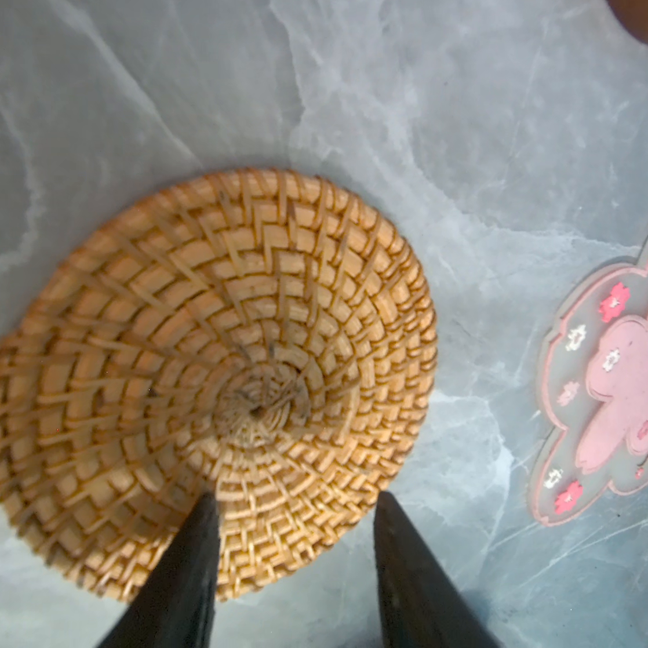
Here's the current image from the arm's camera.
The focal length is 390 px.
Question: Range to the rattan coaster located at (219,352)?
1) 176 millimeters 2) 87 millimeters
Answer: 2

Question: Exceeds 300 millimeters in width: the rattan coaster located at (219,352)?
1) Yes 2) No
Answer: 2

